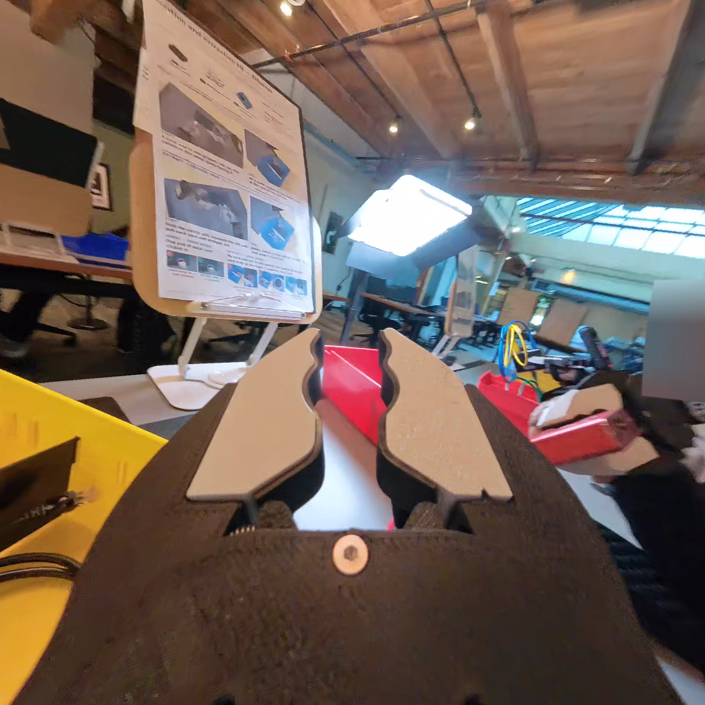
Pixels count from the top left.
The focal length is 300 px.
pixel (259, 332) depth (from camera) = 2.67 m
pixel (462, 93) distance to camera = 3.73 m
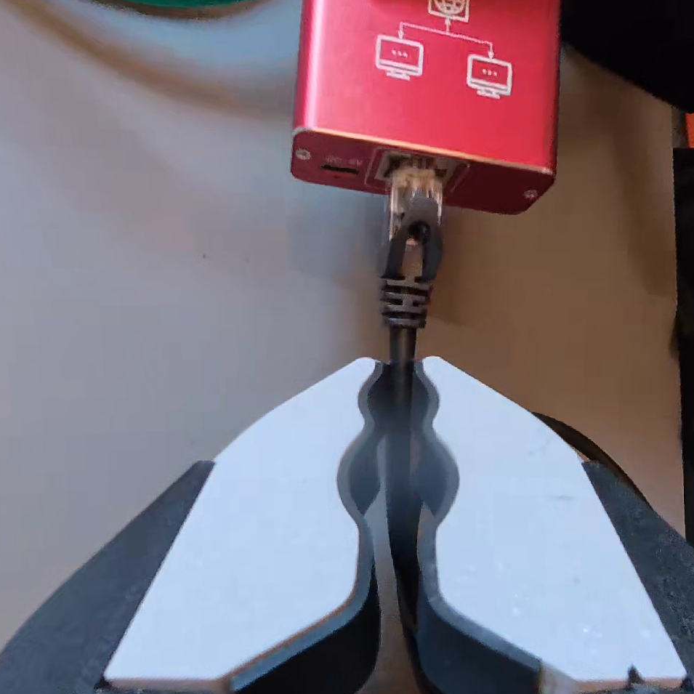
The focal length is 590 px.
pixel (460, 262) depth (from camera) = 0.22 m
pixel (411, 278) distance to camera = 0.13 m
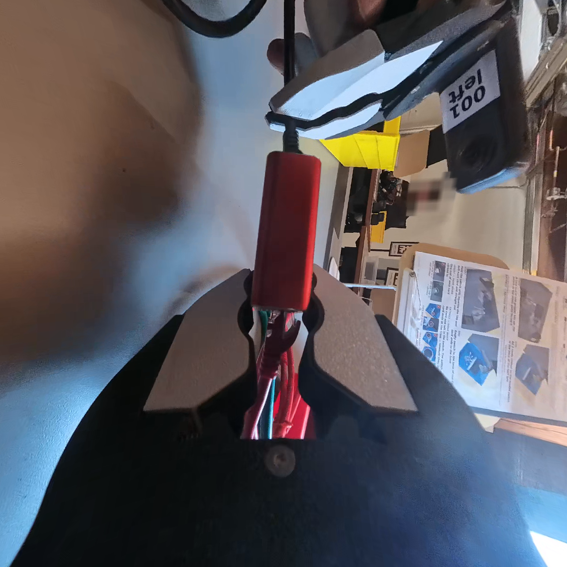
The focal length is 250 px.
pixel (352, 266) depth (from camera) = 1.77 m
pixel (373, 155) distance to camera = 0.40 m
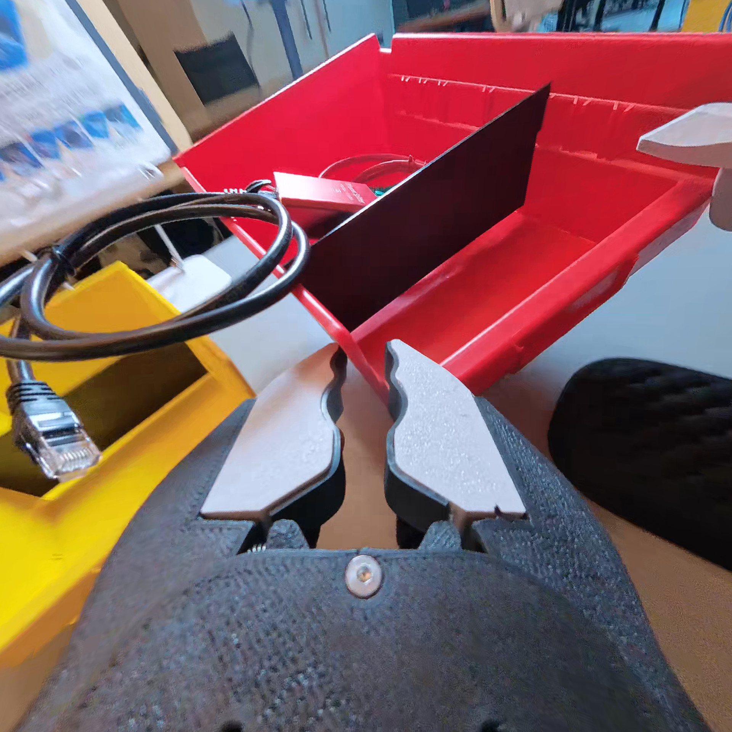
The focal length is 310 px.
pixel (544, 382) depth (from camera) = 0.26 m
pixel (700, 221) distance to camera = 0.35 m
